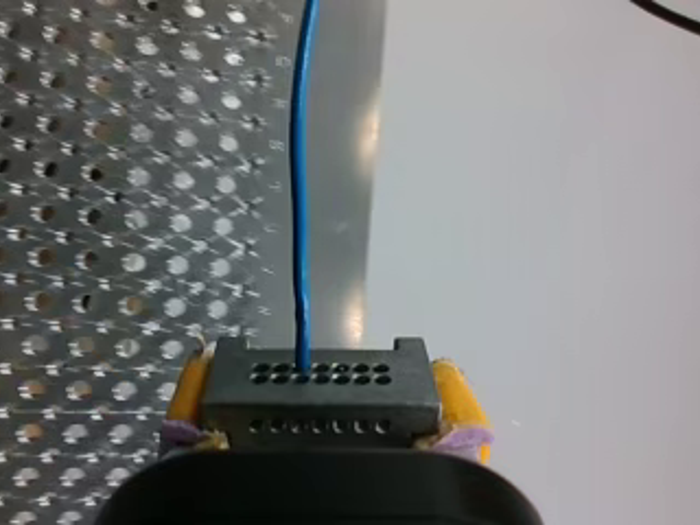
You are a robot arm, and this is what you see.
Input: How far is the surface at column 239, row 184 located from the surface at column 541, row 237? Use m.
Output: Straight line: 0.163 metres.
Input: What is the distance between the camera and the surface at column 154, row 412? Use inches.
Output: It's about 12.1 inches away.
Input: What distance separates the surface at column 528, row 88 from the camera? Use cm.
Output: The depth is 35.6 centimetres.
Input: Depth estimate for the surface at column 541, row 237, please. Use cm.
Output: It's about 35.9 centimetres away.
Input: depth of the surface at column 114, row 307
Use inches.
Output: The camera is 11.9 inches from the surface at column 114, row 307.
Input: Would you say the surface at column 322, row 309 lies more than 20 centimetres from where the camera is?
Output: Yes.
